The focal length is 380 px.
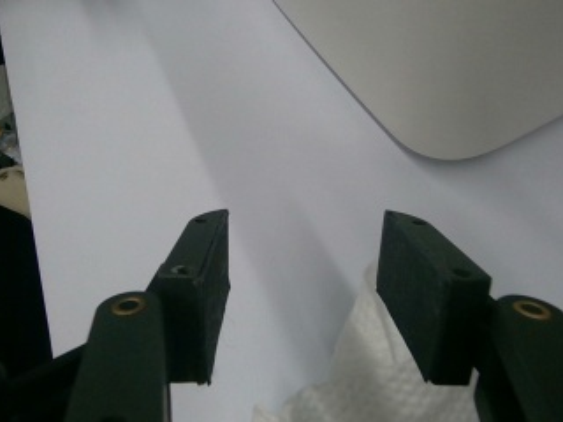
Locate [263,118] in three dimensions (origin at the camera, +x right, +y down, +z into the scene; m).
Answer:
(-0.011, -0.054, 0.223)

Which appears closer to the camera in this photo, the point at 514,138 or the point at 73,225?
the point at 514,138

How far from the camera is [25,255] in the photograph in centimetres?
34.0

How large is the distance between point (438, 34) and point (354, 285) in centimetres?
15.6

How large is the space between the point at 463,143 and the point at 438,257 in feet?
0.419

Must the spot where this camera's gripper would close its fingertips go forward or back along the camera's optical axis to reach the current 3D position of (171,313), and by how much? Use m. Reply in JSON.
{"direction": "back", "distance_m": 0.041}

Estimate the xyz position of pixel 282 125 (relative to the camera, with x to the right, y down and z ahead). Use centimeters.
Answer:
(0.0, -4.8, 21.7)

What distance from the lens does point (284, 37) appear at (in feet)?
0.821

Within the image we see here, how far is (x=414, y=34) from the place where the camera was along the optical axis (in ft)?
0.739

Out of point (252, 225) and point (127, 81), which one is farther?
point (127, 81)

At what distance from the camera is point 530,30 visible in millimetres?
207

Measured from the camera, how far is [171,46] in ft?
0.901

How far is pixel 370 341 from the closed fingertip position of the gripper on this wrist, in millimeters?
53

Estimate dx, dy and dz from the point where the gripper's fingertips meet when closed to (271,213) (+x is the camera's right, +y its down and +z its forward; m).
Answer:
(-0.010, -0.005, 0.080)

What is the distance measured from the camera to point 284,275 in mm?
177

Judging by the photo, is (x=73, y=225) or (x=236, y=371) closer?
(x=236, y=371)

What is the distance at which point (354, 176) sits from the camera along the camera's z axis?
192 millimetres

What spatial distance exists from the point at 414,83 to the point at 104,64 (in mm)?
224

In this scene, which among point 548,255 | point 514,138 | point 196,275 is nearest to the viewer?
point 196,275

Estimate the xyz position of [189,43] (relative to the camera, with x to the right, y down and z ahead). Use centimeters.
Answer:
(-6.6, -12.1, 27.1)

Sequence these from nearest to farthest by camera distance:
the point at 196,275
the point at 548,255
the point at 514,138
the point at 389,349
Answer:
the point at 196,275 → the point at 389,349 → the point at 548,255 → the point at 514,138

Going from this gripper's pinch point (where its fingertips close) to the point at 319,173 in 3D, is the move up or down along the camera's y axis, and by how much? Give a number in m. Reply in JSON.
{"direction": "up", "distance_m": 0.026}

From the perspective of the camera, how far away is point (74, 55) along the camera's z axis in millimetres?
299

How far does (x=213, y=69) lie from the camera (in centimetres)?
25.2

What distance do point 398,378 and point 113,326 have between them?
99mm

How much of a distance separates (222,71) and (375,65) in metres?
0.097

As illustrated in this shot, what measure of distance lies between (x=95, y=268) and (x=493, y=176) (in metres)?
0.203
